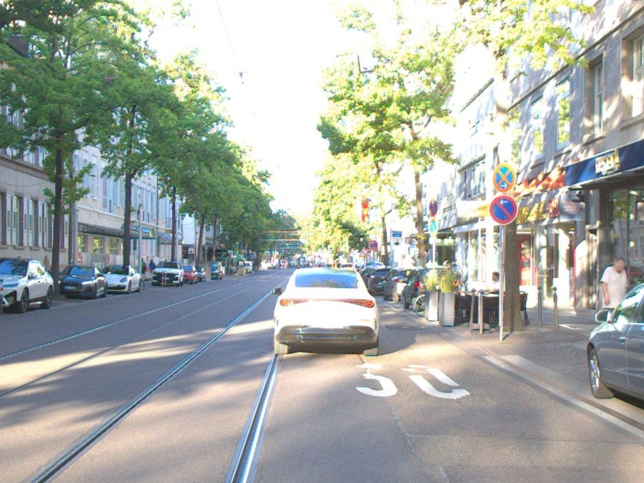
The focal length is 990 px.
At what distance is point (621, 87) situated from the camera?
89.2 ft

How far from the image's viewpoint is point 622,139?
1076 inches

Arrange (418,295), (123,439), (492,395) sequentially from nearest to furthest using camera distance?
(123,439) < (492,395) < (418,295)

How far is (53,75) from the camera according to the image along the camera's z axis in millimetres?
39291

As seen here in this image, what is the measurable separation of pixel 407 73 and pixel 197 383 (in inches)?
1167

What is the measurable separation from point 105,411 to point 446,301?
1599cm

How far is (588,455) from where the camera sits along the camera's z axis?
27.0ft

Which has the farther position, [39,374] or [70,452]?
[39,374]

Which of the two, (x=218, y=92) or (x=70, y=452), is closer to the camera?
(x=70, y=452)

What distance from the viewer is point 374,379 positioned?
13.3m

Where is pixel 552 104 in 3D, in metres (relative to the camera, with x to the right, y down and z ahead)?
(8.05, -4.57, 34.82)

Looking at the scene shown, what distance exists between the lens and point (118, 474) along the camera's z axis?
737 cm

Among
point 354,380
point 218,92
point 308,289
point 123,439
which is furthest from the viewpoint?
point 218,92

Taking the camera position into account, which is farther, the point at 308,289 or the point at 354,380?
the point at 308,289

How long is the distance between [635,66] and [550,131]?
26.2 feet

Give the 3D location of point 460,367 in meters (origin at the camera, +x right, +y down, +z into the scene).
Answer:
(2.11, 1.83, 15.12)

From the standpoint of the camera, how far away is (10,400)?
1152 cm

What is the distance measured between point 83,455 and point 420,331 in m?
15.4

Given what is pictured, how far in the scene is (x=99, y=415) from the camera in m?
10.1

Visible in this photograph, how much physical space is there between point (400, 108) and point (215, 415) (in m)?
30.6

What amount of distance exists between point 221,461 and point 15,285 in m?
25.7

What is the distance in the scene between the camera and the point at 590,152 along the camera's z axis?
1197 inches

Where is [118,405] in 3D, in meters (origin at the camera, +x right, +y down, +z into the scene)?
(-2.26, 1.73, 10.90)
